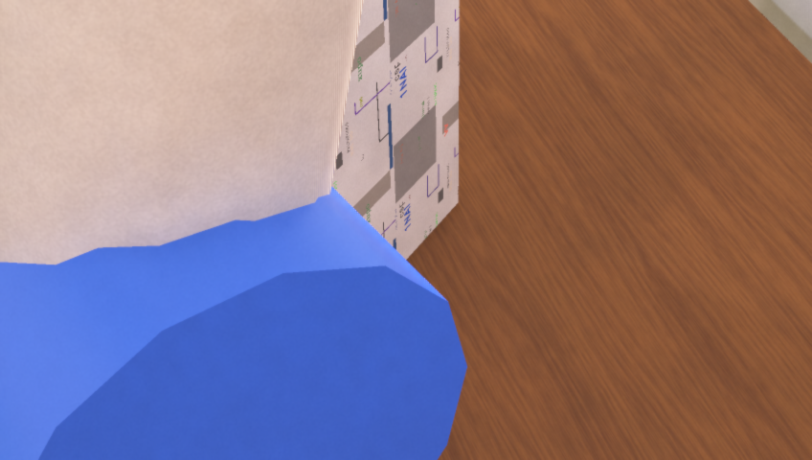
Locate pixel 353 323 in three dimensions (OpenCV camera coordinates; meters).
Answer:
(-0.010, 0.017, 0.246)

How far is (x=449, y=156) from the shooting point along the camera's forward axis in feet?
1.797

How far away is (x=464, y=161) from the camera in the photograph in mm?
595

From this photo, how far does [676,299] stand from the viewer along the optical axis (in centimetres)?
52.9

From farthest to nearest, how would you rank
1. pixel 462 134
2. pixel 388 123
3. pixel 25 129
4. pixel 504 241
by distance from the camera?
1. pixel 462 134
2. pixel 504 241
3. pixel 388 123
4. pixel 25 129

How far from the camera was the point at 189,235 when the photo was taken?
0.768 feet

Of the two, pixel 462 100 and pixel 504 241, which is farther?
pixel 462 100

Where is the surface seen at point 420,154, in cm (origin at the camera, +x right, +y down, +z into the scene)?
(0.6, -3.0, 52.3)

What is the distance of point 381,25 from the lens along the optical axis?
1.503 feet

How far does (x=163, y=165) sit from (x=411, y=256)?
332 mm

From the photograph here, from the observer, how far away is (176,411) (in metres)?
0.231

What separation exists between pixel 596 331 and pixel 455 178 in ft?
0.303

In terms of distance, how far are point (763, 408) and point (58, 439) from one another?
1.086ft

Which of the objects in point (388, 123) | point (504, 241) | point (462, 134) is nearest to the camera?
point (388, 123)

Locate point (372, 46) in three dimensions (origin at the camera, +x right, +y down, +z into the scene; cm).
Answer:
(-1.1, -6.4, 45.8)

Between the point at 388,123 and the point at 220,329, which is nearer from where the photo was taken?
the point at 220,329

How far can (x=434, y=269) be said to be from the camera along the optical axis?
1.787 ft

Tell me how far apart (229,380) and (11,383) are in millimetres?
37

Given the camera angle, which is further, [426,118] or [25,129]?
[426,118]

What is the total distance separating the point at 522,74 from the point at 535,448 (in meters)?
0.227

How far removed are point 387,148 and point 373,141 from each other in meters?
0.012

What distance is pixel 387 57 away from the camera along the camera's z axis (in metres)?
0.470

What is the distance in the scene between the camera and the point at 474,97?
629 millimetres
